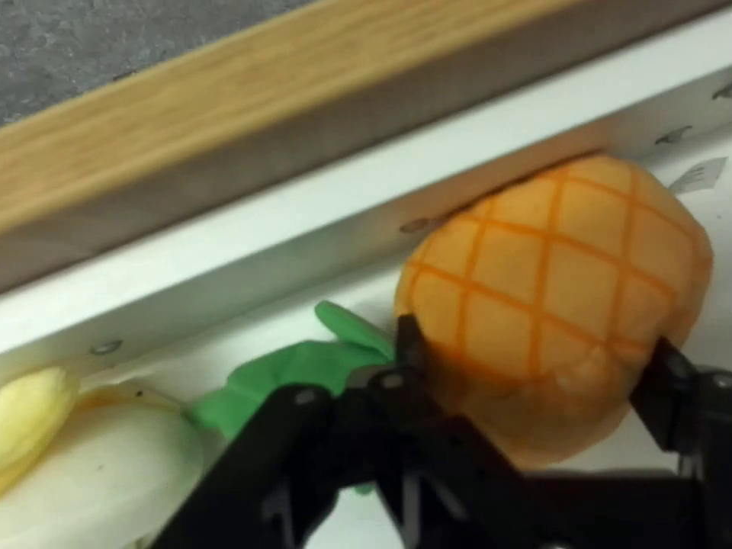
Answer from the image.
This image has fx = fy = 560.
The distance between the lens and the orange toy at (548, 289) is 5.6 in.
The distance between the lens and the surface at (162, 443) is 7.2 in.
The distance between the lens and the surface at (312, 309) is 8.7 in.
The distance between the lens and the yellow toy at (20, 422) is 6.4 in.
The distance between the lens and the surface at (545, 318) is 5.5 in.
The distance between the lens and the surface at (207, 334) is 8.9 in.
